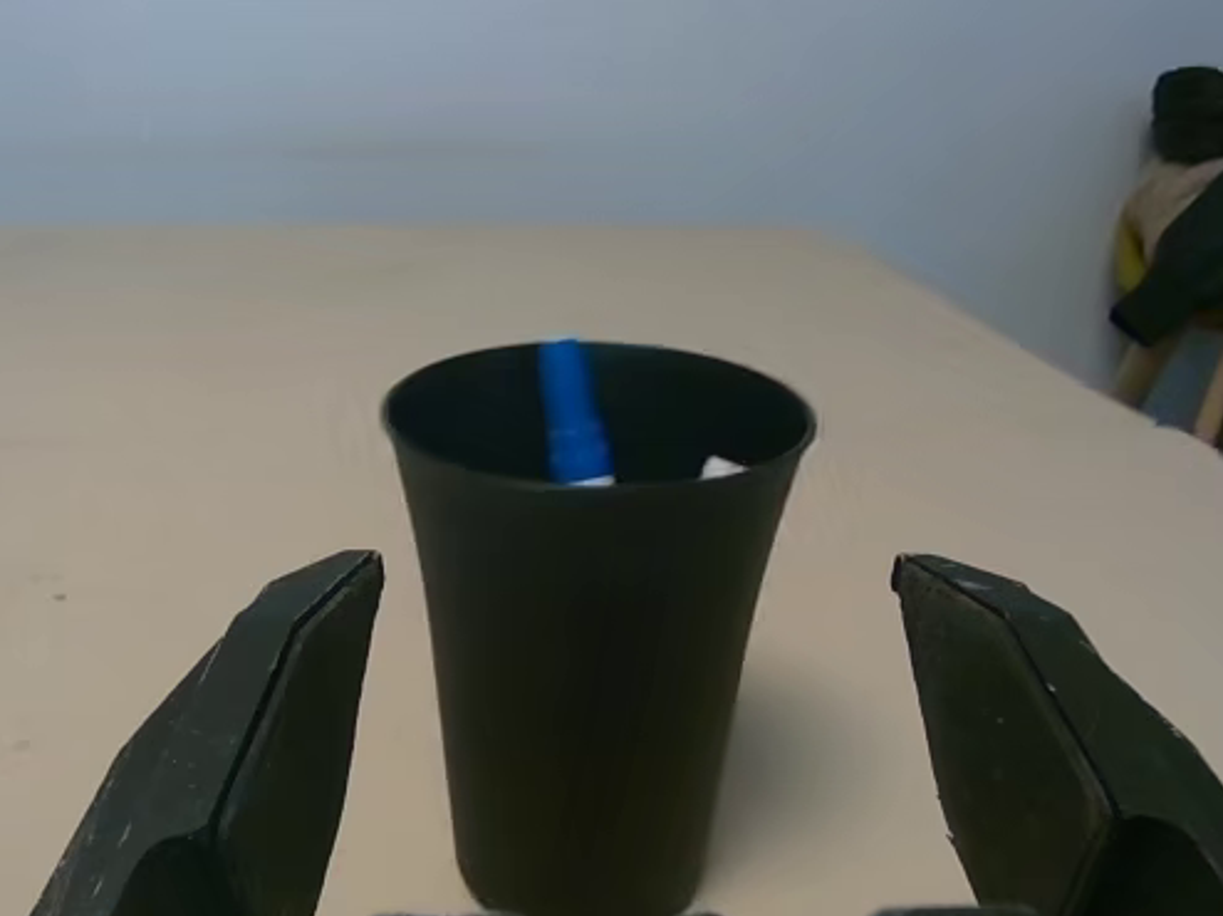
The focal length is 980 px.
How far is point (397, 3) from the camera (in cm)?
122.9
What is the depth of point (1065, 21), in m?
1.313
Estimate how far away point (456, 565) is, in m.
0.175
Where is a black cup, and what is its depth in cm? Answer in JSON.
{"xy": [590, 607], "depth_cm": 16.9}
